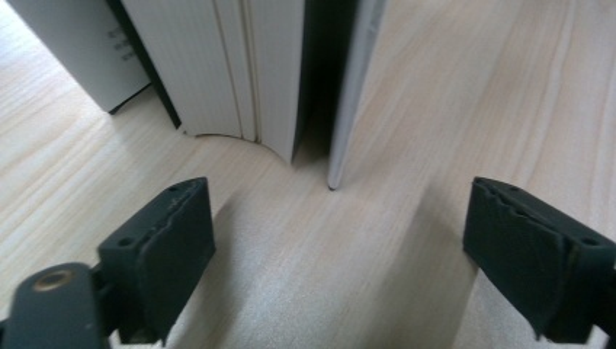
Input: The spot at pixel column 429, row 42 is how far from the camera?
Output: about 14.8cm
Input: How far does the splayed cover @ column 355, row 87 lie from the point of view of this shot?
Output: about 6.9cm
Input: Is it the case that the spot at pixel column 252, row 67 is closer to the camera than the spot at pixel column 544, row 73? (Y/N)
Output: Y
Input: What is the distance between the splayed cover @ column 355, row 87 and the spot at pixel column 487, row 249, measured point to point?
Output: about 5.4cm
Input: Would you say the spot at pixel column 294, row 186 is behind the spot at pixel column 487, row 249, depth-wise, from the camera's view? (Y/N)
Output: Y
